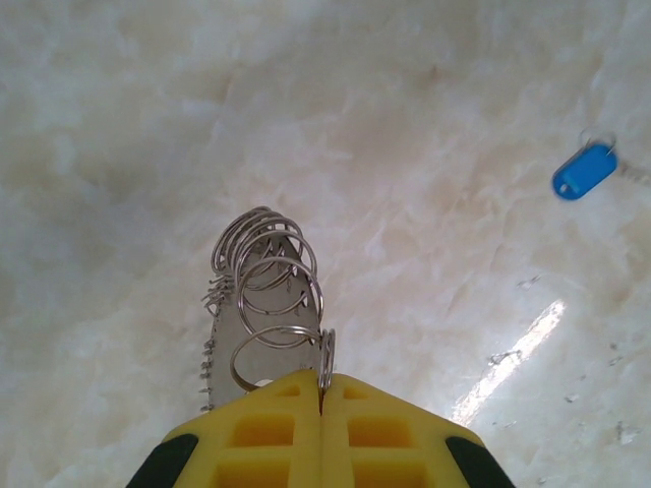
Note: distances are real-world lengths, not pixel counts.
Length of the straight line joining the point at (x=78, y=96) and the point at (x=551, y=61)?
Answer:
320 millimeters
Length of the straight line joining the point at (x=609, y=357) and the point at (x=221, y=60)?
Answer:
323 millimeters
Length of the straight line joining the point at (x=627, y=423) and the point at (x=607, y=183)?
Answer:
159 millimeters
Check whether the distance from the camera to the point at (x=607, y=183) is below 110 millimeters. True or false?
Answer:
False
